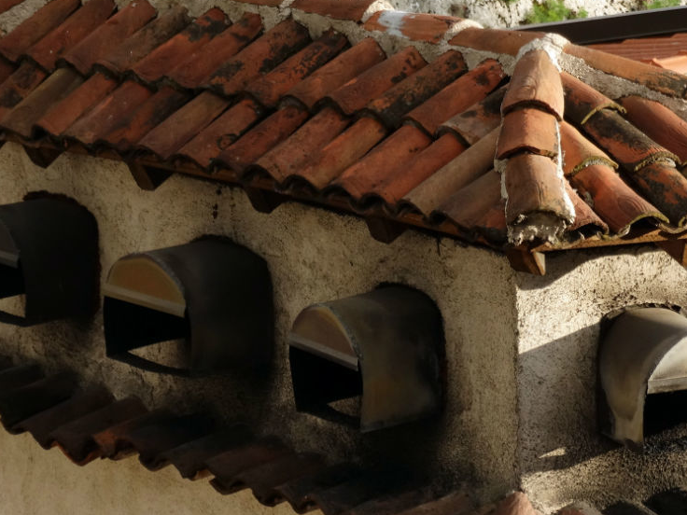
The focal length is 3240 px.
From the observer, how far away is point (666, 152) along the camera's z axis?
19.7 ft

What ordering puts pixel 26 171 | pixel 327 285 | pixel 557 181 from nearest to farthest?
pixel 557 181 < pixel 327 285 < pixel 26 171

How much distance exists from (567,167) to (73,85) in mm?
2075

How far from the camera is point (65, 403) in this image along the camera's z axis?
7.66 m

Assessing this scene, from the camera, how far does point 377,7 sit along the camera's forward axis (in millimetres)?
7165

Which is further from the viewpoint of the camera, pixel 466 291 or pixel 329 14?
pixel 329 14

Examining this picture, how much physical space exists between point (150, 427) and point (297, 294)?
1.87 ft

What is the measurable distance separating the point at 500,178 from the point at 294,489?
948 mm

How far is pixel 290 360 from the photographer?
6.33 metres

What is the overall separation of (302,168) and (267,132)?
37 cm

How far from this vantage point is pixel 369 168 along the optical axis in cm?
614

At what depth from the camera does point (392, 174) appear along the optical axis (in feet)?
20.0

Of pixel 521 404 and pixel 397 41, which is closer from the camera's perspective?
pixel 521 404

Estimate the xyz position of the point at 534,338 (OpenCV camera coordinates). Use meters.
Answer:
(0.35, 0.15, 5.89)

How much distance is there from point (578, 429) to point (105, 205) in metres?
1.92

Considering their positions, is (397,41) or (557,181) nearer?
(557,181)

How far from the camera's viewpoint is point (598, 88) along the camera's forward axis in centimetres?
651

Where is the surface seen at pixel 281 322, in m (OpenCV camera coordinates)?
(-0.13, 0.14, 6.85)

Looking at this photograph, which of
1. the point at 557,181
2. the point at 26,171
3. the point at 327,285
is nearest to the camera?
the point at 557,181

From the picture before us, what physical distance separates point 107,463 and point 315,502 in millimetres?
1480

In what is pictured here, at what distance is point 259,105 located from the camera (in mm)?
6848

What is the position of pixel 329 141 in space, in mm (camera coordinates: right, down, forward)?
(-27, -231, 6448)

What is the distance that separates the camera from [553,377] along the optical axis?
235 inches
